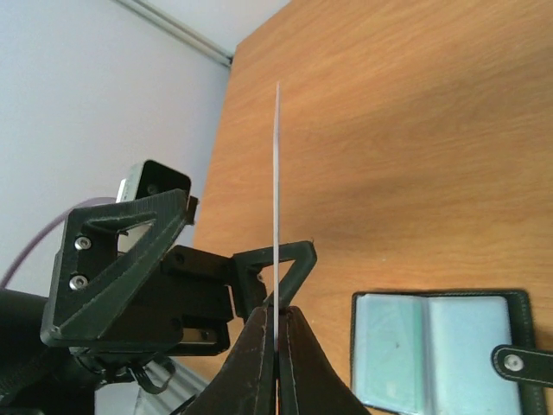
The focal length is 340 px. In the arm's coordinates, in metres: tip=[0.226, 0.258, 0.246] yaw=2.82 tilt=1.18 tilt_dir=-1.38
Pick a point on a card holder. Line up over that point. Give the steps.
Card holder: pixel (442, 323)
Where the gripper would land: (528, 356)
Gap right in the image ≈ -0.058 m
Gap up in the image ≈ 0.028 m
Image right, in the arm's axes = (cos(yaw), sin(yaw)) = (cos(2.82), sin(2.82)) = (-0.949, 0.316)
Image up, in the arm's axes = (-sin(yaw), cos(yaw)) = (-0.316, -0.949)
Move = gap right * image right + gap up * image up = -0.058 * (-0.949, 0.316) + 0.028 * (-0.316, -0.949) = (0.046, -0.045) m
New position = tip + move = (0.226, 0.258) + (0.046, -0.045) = (0.272, 0.213) m
Distance to move = sqrt(0.046^2 + (-0.045)^2) = 0.064 m
Already lined up (within 0.02 m)? 0.064 >= 0.02, so no
